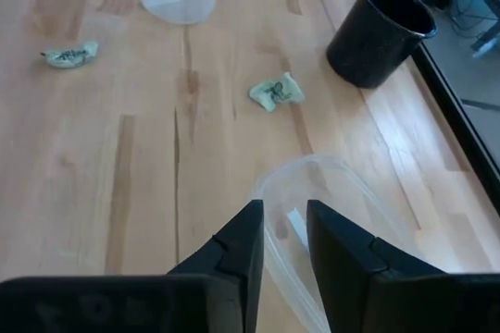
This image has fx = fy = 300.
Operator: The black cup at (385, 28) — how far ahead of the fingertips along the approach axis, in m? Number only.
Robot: 0.250
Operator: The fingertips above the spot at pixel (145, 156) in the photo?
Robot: no
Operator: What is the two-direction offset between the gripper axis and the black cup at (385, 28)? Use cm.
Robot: 11.7 right; 8.0 up
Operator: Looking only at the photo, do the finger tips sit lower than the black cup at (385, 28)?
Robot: yes
